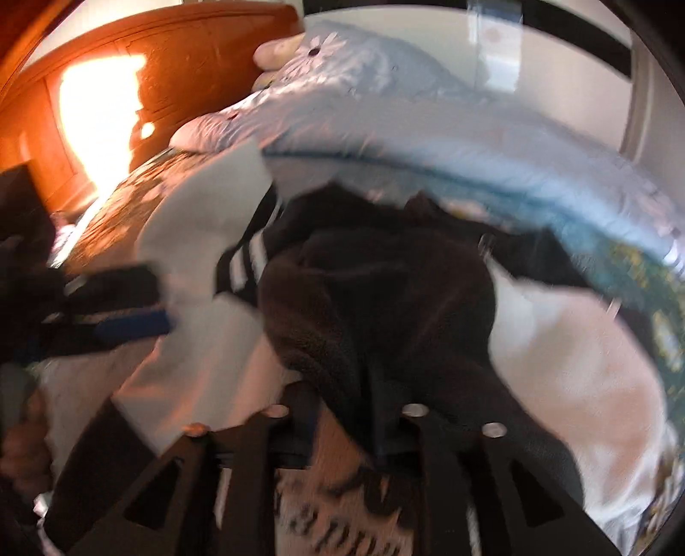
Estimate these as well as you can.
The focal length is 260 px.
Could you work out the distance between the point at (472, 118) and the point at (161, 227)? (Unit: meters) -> 0.56 meters
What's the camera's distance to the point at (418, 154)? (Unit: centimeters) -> 31 centimeters.
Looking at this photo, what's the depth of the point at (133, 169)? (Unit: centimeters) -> Looks like 55 centimeters.
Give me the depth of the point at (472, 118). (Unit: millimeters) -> Approximately 393 millimeters.
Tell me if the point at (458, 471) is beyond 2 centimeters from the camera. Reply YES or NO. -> YES.
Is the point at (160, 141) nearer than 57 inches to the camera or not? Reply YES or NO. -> YES.
